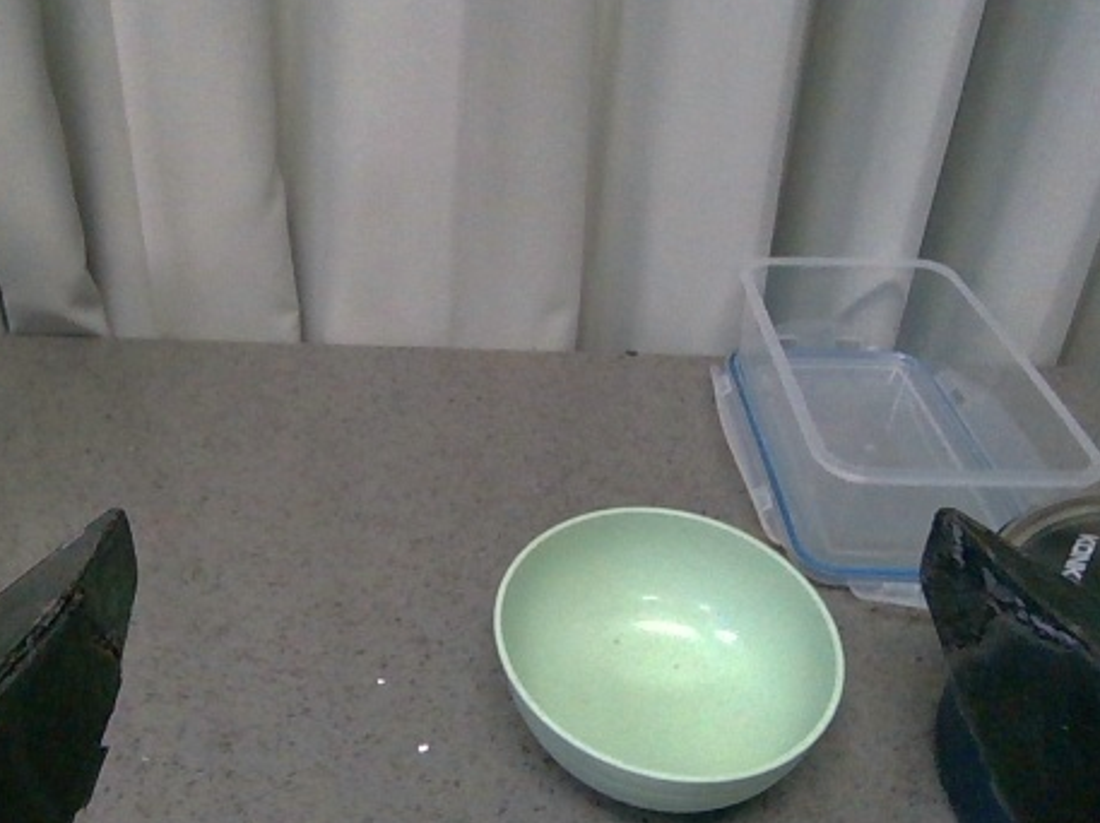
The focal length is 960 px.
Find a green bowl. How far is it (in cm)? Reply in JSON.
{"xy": [667, 650], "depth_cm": 42.9}
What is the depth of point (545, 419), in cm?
59.2
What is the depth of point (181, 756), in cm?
39.2
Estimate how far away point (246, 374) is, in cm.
64.1
